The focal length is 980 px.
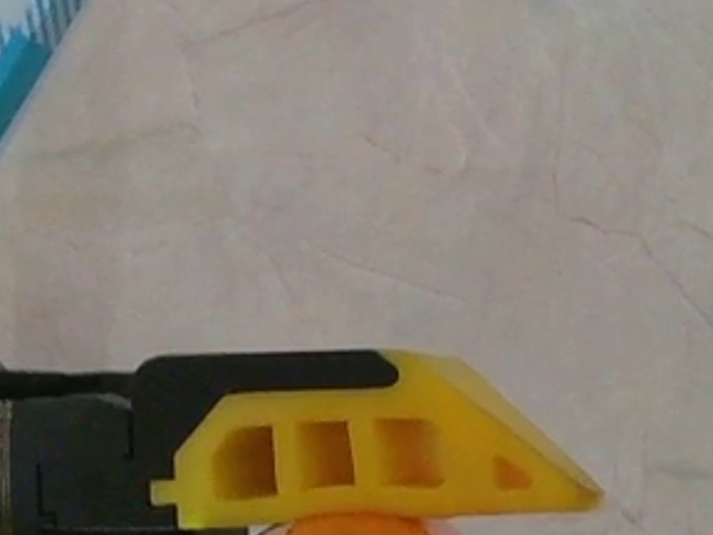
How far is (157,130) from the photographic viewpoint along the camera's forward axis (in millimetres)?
518

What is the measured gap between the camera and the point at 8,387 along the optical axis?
15.8cm

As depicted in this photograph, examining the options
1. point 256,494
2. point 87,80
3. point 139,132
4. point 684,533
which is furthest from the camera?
point 87,80

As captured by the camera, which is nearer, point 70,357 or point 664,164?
point 664,164

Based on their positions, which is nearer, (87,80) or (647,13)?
(647,13)

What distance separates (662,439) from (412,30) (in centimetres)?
21.4

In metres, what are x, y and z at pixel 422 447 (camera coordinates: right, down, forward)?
(0.010, 0.027, 0.145)

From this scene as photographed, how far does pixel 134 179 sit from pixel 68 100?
0.282 ft

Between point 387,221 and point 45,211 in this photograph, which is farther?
point 45,211

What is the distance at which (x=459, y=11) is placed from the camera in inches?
17.12

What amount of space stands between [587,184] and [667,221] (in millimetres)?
35

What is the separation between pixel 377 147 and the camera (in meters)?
0.437

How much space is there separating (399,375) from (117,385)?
5.5 cm

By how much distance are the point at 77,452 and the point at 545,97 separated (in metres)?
0.298

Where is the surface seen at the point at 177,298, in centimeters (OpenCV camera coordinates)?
(-8.8, 1.6, 47.7)

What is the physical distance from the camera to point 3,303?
0.548 m

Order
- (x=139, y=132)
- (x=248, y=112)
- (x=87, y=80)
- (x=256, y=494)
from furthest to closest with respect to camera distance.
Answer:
(x=87, y=80), (x=139, y=132), (x=248, y=112), (x=256, y=494)

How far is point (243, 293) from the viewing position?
0.455 metres

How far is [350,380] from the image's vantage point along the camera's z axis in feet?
0.465

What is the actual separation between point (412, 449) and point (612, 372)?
0.225m

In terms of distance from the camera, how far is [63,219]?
54.1cm

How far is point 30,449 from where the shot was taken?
0.146m

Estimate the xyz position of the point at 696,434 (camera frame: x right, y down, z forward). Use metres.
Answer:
(0.116, 0.057, 0.331)
